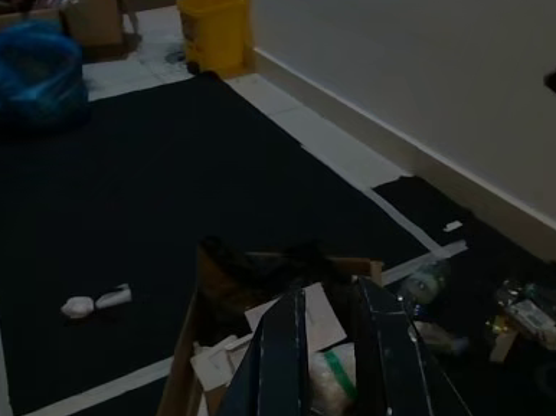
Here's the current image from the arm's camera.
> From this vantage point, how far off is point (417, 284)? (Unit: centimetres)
Point (417, 284) sits about 90.3 centimetres away.
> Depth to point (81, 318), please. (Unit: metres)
I'd say 0.885 metres.
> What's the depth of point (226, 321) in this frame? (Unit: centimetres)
The depth is 73.8 centimetres.
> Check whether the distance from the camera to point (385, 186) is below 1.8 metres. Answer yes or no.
yes
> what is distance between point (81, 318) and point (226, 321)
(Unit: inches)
Looks like 10.8 inches.
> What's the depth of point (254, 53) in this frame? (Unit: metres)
1.569 metres.
